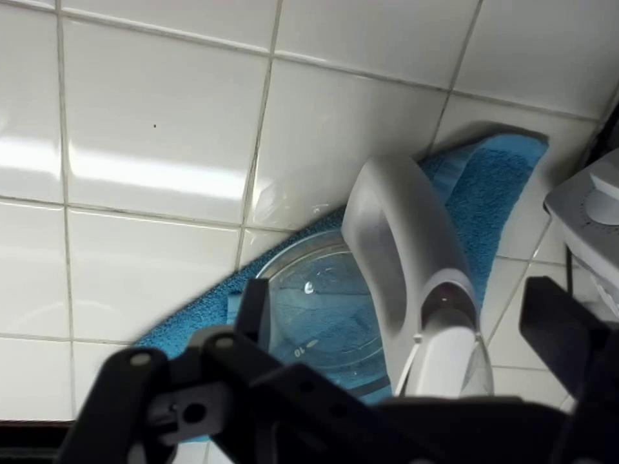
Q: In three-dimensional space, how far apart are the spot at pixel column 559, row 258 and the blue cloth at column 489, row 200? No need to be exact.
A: Estimated: 9 centimetres.
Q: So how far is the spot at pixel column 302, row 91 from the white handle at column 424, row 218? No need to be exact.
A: The distance is about 11 centimetres.
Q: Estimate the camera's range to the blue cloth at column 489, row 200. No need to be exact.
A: The camera is 32 centimetres from the blue cloth at column 489, row 200.
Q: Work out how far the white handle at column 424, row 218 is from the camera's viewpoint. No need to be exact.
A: It's roughly 22 centimetres from the lens.
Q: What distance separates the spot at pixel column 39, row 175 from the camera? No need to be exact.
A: The camera is 29 centimetres from the spot at pixel column 39, row 175.
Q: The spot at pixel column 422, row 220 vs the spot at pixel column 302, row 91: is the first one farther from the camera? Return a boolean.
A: False
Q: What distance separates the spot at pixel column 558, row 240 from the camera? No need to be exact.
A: Around 36 centimetres.
